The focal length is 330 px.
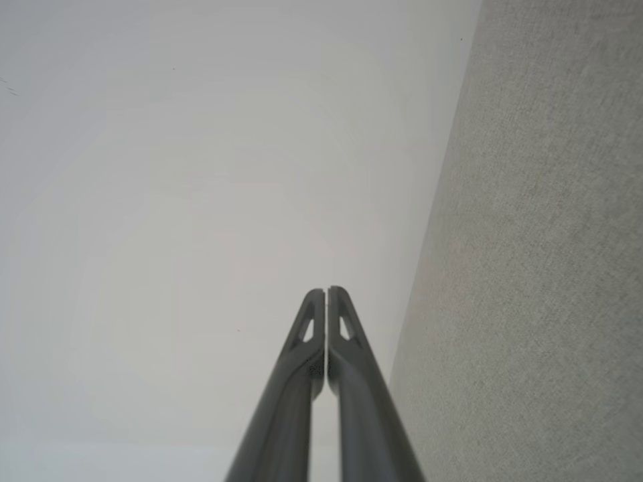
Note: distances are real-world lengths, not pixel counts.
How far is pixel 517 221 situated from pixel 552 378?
95 millimetres

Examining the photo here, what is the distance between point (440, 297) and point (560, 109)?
8.48 inches

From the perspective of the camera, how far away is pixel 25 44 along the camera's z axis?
14.86 inches

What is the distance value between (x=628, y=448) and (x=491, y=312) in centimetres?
11.3

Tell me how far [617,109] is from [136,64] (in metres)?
0.471

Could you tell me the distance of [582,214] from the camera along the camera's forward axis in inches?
6.43

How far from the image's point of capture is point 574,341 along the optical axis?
16.7cm

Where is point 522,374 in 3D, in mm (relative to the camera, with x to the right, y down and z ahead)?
(127, 84, 206)

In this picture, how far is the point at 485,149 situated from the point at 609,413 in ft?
0.630

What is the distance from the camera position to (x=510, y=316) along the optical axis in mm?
220

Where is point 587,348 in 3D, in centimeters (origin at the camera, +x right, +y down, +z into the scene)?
(13.0, 5.3, 15.9)

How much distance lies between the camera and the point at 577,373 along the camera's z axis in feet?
0.541

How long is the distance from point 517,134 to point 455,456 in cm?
28.4

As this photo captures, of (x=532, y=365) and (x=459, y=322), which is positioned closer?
(x=532, y=365)

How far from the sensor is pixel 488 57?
271 mm

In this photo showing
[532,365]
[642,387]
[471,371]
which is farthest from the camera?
[471,371]

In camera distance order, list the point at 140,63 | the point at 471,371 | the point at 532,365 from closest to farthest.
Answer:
1. the point at 532,365
2. the point at 471,371
3. the point at 140,63

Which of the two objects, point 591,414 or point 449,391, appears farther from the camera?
point 449,391

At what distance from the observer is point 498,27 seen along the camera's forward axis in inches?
10.11

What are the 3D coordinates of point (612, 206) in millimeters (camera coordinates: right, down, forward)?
(132, -16, 146)

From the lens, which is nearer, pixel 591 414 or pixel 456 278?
pixel 591 414

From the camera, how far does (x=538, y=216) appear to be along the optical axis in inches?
7.69

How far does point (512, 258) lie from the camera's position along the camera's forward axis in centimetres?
21.9
